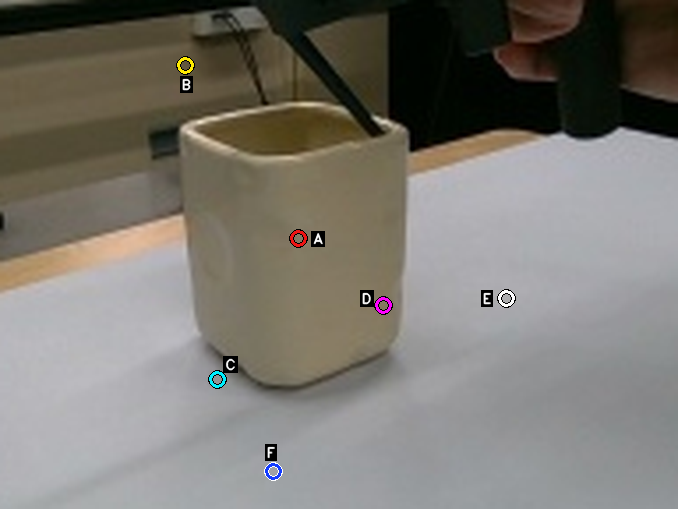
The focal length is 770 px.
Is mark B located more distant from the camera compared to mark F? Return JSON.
{"estimate": true}
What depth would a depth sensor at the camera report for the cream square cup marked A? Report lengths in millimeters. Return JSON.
{"estimate_mm": 311}
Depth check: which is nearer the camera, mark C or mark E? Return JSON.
{"estimate": "mark C"}
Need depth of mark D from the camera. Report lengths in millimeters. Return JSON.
{"estimate_mm": 353}
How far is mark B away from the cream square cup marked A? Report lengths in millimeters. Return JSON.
{"estimate_mm": 1368}
